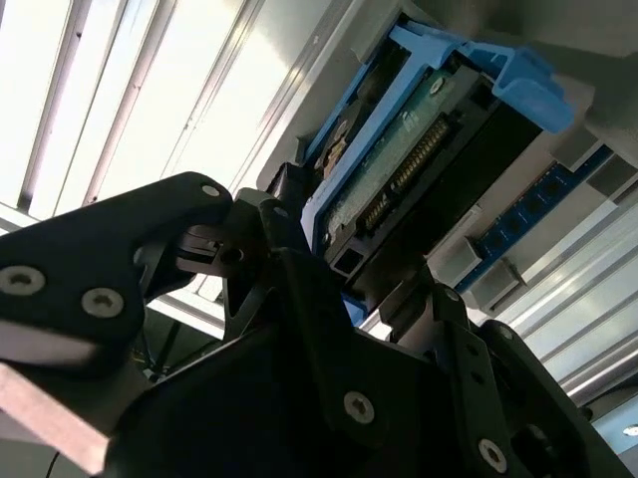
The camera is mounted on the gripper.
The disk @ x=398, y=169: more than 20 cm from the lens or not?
nope
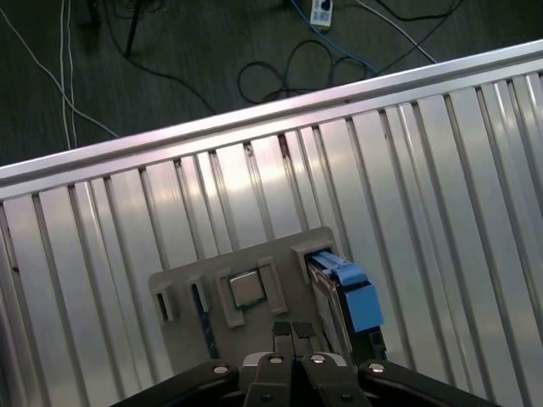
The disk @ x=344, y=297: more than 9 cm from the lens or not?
yep
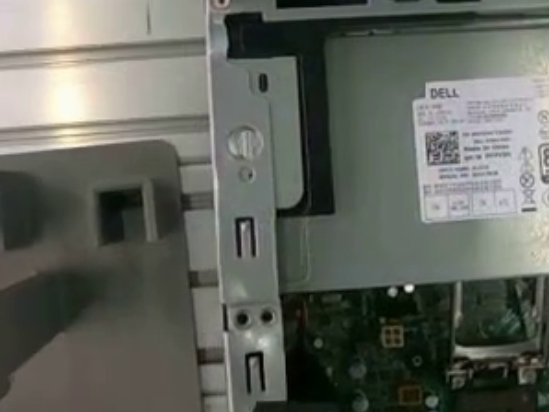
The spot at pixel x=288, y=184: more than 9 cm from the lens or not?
yep
